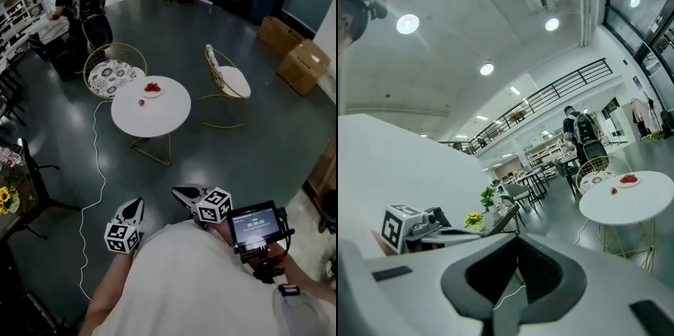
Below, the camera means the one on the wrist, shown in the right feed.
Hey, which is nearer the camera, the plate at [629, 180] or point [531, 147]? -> The plate at [629, 180], I think.
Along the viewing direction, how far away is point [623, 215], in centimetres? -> The camera is 29.7 cm from point [623, 215].
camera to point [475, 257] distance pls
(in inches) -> 2.1 in from the camera.
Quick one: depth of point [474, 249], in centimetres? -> Maybe 6.3 cm.
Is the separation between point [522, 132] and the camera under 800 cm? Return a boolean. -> true
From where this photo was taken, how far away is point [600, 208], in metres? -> Roughly 0.425 m from the viewpoint.
